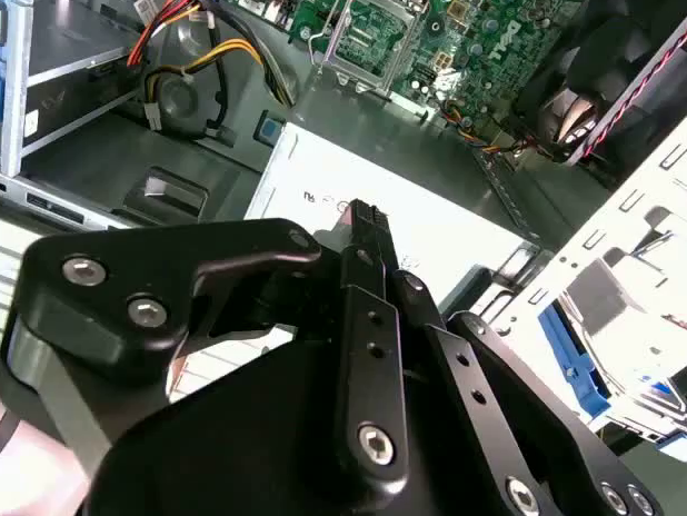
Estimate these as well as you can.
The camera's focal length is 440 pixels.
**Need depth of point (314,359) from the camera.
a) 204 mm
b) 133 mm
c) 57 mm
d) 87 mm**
d)

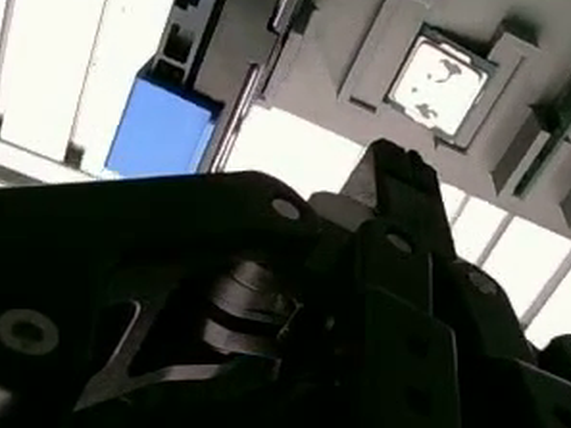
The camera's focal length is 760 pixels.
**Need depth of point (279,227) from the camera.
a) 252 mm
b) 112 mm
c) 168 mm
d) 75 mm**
b)

